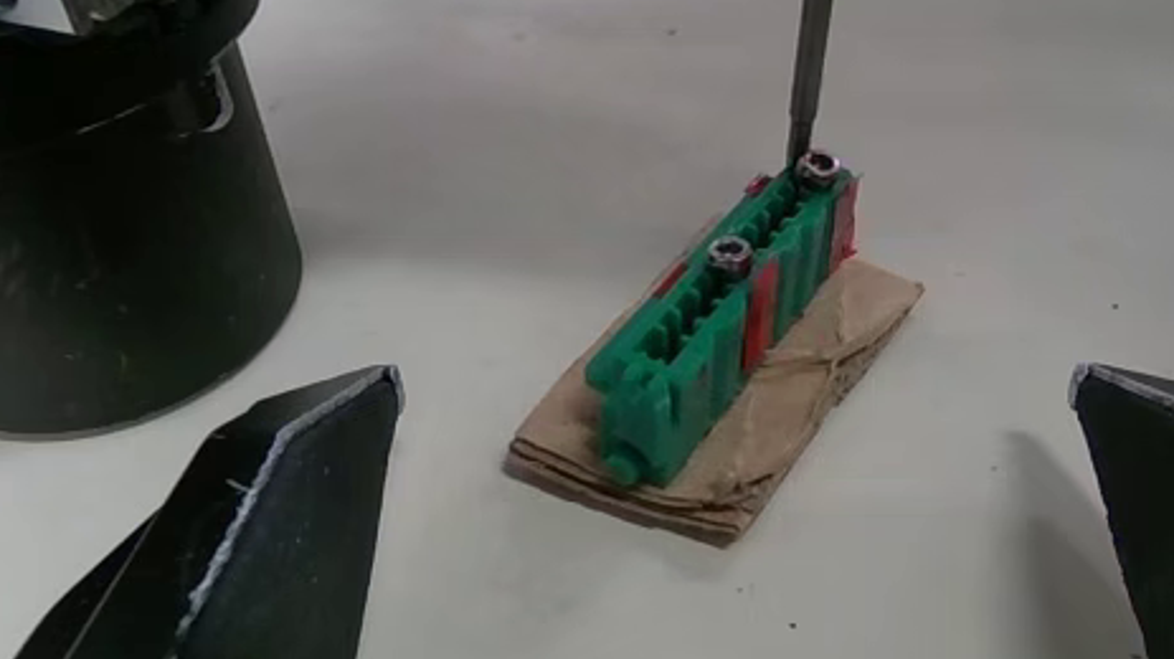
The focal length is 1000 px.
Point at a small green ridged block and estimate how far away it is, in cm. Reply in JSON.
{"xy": [680, 358], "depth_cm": 10.0}
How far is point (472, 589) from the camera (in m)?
0.098
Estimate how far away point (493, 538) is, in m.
0.102
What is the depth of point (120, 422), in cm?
11.3
